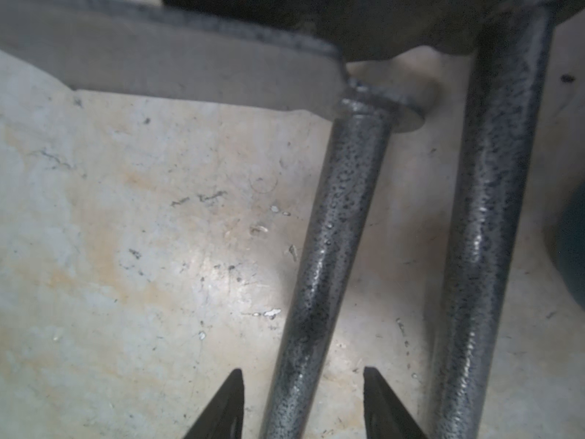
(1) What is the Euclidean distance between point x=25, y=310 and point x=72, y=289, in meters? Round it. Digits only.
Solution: 0.03
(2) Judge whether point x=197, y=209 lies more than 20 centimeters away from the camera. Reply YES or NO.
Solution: NO
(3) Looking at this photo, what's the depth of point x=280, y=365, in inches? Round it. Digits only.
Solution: 4
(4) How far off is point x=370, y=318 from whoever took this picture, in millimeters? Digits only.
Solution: 126
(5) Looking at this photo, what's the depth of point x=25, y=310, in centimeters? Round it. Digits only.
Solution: 15
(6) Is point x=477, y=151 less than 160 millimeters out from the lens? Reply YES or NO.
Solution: YES
